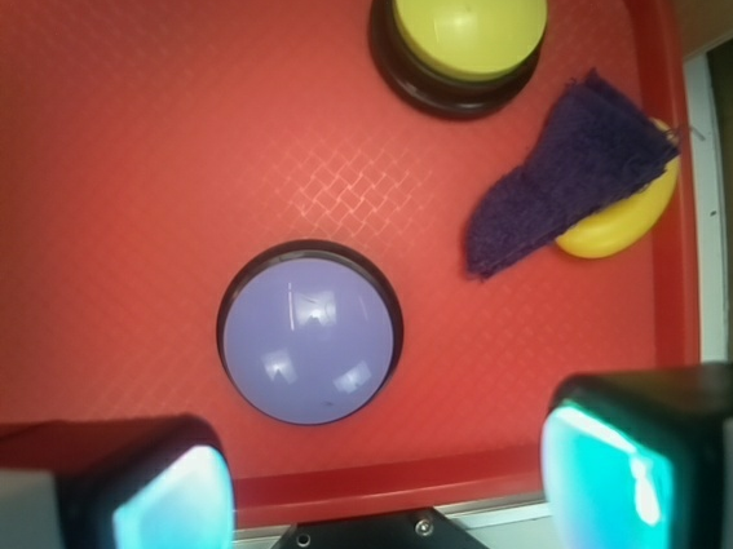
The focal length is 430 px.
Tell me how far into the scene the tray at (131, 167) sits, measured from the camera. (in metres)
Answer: 0.195 metres.
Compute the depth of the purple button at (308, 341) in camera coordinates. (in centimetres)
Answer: 17.8 centimetres.
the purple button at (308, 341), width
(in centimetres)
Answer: 8.0 centimetres.
